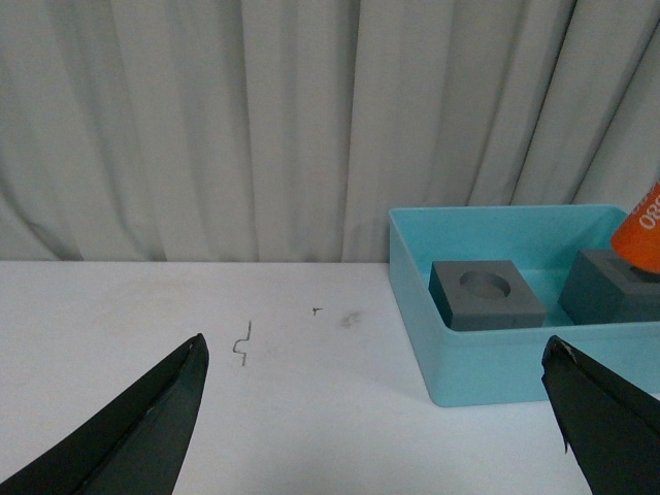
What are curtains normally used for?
Blocking light or giving privacy
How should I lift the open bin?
Keep it level, supporting both sides
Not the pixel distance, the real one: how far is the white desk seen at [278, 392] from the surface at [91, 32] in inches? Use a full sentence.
A string stretched from the white desk seen at [278, 392] to the surface at [91, 32] would measure 16.7 in.
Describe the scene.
A light blue open bin sits on a white table in front of pale grey curtains. Inside are two dark grey blocks, one with a round recess in its top, and an orange object with white markings is at the right edge. Two dark gripper fingers reach in from the bottom of the view.
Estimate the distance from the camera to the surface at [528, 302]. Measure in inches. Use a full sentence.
Judging by eye, the surface at [528, 302] is 15.5 in from the camera.
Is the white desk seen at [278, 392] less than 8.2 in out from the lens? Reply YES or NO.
NO
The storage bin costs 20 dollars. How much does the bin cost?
The storage bin costs 20 dollars.
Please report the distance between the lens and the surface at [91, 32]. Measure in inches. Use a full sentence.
Measured from the camera, the surface at [91, 32] is 17.0 in away.
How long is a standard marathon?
About 42.2 kilometres
